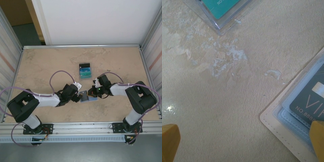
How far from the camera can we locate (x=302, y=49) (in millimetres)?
125

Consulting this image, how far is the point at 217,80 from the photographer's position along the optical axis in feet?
0.450

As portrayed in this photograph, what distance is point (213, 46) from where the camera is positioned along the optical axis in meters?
0.152

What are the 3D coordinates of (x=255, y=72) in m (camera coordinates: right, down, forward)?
(0.012, -0.008, 0.130)

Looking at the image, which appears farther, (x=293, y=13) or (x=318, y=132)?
(x=293, y=13)

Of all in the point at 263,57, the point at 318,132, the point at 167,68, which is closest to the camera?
the point at 318,132

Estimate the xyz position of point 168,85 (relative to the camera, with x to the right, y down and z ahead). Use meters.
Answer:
(-0.086, 0.006, 0.151)

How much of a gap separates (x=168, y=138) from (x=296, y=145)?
9.1 cm

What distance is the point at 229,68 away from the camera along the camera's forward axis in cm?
13.8

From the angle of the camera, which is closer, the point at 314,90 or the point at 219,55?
the point at 314,90

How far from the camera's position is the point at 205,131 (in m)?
0.125

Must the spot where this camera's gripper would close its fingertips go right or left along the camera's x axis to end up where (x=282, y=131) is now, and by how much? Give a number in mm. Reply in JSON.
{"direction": "right", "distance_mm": 32}

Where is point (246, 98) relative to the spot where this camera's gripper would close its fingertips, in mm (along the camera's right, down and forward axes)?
(3, -17, 30)

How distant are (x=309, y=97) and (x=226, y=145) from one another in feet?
0.266

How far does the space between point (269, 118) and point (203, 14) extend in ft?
0.499

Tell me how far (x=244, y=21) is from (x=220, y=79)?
0.242 feet

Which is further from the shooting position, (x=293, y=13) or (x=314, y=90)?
(x=293, y=13)

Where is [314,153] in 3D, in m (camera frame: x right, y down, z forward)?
(0.053, 0.054, 0.097)

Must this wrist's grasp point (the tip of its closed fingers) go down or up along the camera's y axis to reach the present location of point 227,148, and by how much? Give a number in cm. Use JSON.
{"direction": "down", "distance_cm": 2.6}

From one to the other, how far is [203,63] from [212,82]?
2.8cm

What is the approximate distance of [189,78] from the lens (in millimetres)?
147

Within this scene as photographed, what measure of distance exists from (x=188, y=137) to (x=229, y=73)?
0.073 meters

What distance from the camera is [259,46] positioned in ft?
0.450

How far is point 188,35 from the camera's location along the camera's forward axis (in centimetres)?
16.7

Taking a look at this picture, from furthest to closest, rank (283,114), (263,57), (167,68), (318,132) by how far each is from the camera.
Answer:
1. (167,68)
2. (263,57)
3. (283,114)
4. (318,132)

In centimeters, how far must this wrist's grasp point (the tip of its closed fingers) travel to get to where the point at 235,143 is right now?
3.0

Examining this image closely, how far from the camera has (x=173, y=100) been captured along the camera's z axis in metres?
0.144
